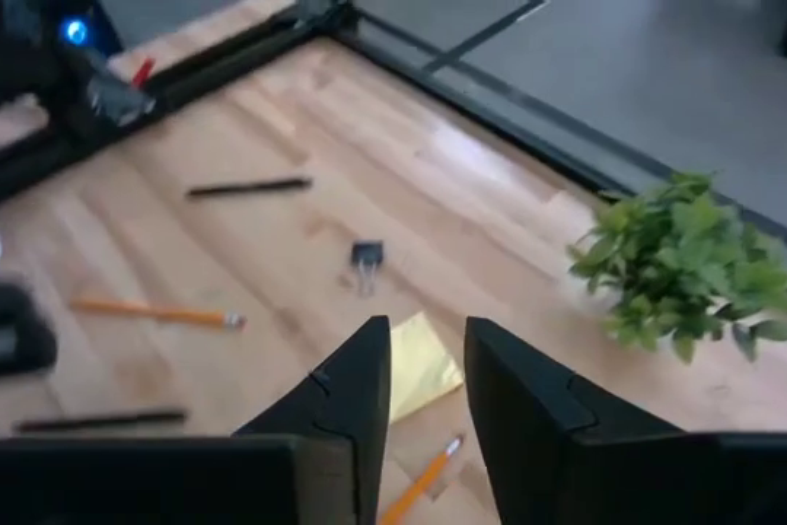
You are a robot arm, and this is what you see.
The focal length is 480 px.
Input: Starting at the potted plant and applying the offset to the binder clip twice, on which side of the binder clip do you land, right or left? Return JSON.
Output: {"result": "left"}
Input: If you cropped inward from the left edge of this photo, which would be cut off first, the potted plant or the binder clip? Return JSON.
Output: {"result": "the binder clip"}
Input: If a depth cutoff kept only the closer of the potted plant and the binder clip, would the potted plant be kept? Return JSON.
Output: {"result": "yes"}
